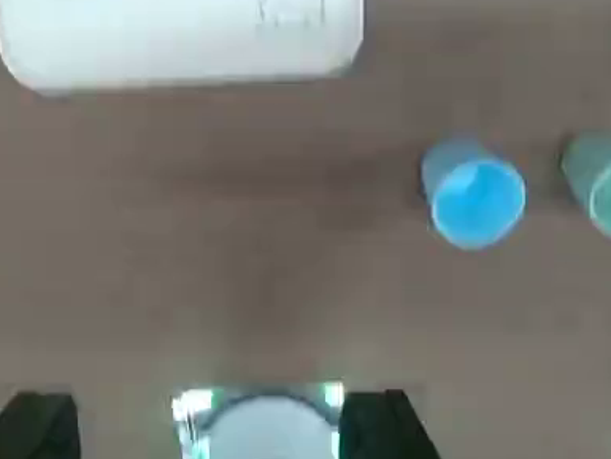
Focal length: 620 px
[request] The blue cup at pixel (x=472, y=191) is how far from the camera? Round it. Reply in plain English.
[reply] The blue cup at pixel (x=472, y=191) appears at a camera distance of 54 cm.
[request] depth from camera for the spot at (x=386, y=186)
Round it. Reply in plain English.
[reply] Relative to the camera, the spot at (x=386, y=186) sits at a depth of 59 cm.
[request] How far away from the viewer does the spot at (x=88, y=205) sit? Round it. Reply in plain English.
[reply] The camera sees the spot at (x=88, y=205) at a depth of 58 cm.
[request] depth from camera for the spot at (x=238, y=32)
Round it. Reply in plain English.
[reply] The camera depth at the spot at (x=238, y=32) is 51 cm.
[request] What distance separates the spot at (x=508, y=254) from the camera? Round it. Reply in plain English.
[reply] As far as I can tell, the spot at (x=508, y=254) is 64 cm from the camera.
